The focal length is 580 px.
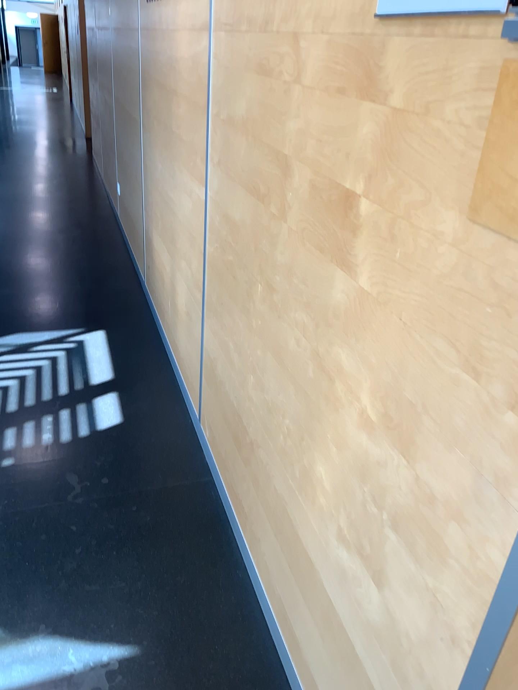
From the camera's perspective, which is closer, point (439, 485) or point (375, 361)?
point (439, 485)

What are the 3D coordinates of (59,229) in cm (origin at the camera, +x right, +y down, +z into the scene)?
(-165, -90, 479)

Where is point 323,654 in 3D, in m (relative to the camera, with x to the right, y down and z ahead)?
(0.15, 0.72, 1.31)

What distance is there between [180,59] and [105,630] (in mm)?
2013

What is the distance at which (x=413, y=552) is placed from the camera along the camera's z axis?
911 millimetres

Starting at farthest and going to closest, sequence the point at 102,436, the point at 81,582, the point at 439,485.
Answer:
1. the point at 102,436
2. the point at 81,582
3. the point at 439,485

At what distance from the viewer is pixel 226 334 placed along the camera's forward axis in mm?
1920

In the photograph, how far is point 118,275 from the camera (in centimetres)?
412

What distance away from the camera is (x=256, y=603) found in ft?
5.79

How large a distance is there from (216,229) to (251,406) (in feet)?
2.12

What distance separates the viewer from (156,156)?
3.06 meters

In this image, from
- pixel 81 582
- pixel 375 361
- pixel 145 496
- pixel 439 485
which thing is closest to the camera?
pixel 439 485

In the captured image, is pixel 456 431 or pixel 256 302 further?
pixel 256 302

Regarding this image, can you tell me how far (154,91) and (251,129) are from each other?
1.67 meters

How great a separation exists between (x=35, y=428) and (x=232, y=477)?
1001 mm

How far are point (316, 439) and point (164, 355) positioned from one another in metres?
1.94

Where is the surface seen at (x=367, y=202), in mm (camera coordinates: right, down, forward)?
(183, -227, 968)

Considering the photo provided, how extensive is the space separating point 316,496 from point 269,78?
0.97 metres

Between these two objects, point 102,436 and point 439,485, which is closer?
point 439,485

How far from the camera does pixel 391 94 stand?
0.87 meters

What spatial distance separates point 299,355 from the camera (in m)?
1.32

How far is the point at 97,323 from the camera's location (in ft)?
11.1

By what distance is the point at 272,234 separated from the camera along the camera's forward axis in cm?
142
